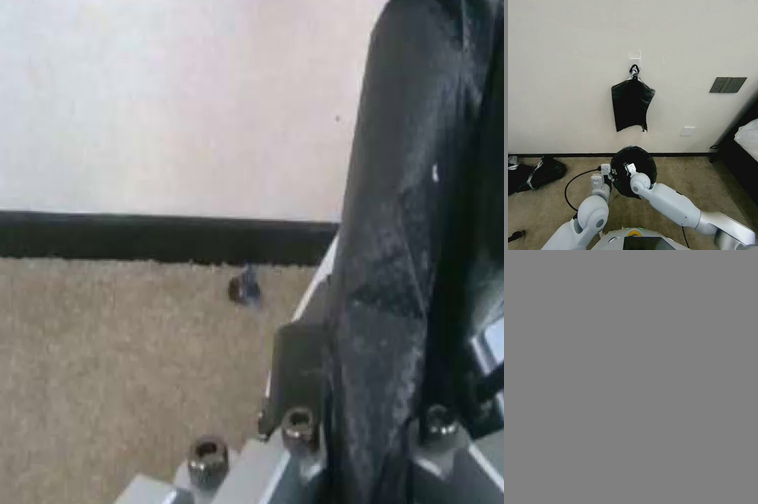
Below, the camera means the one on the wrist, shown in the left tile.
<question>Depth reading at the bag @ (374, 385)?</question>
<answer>4 inches</answer>
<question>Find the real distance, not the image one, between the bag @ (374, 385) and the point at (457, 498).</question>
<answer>1 inch</answer>
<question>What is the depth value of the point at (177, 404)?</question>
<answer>21 inches</answer>
